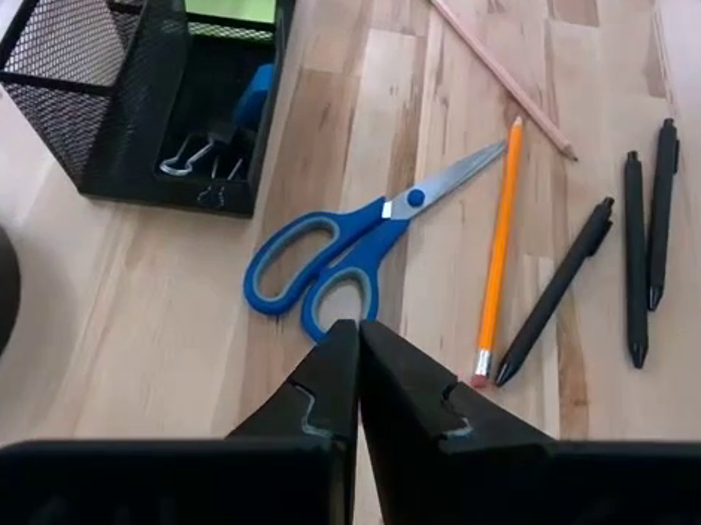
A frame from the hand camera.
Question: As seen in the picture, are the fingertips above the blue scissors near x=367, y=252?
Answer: no

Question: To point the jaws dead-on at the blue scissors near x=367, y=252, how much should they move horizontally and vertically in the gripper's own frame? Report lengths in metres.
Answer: right by 0.015 m, down by 0.034 m

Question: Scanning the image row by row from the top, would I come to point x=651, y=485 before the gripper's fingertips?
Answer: no

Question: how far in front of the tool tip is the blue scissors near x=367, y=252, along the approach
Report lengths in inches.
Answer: about 6.4 in

